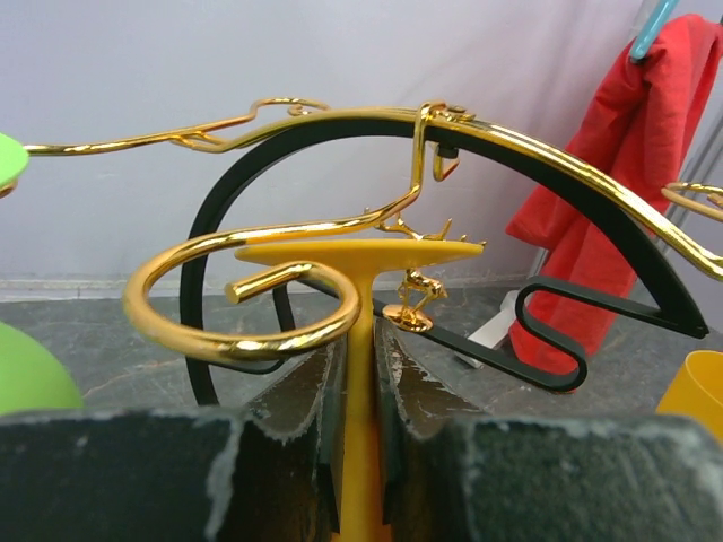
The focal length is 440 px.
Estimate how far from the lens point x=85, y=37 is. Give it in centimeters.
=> Around 38.3 centimeters
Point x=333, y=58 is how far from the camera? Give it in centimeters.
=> Around 45.6 centimeters
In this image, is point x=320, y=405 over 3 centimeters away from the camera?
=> Yes
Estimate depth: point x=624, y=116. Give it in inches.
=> Around 14.6 inches
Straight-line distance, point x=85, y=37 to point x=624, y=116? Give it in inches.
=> Around 18.6 inches
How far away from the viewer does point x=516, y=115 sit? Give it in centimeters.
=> Around 56.7 centimeters
